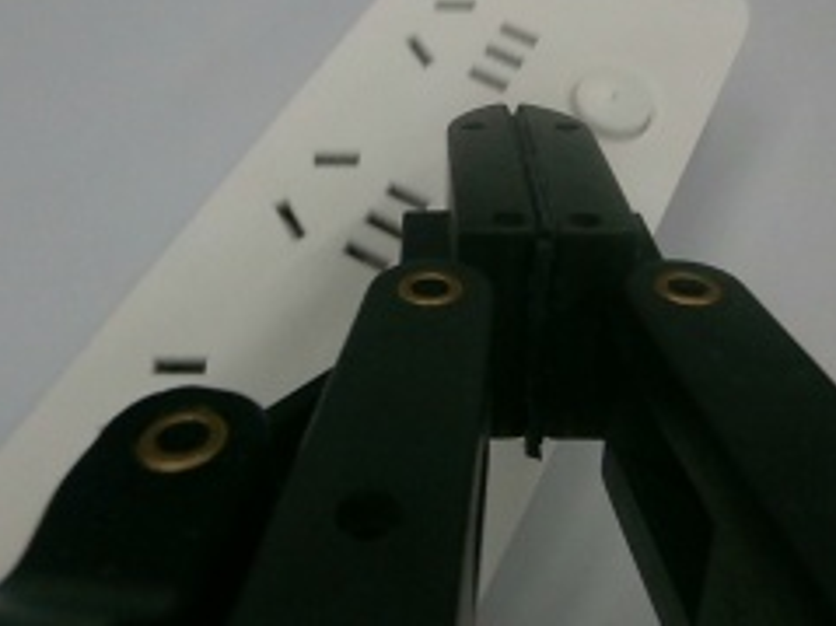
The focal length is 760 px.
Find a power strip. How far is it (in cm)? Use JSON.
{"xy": [543, 8], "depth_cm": 15.2}
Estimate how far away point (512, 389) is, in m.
0.087
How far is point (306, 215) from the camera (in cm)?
12.7
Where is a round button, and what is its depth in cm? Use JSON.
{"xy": [610, 96], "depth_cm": 14.1}
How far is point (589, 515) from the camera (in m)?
0.135
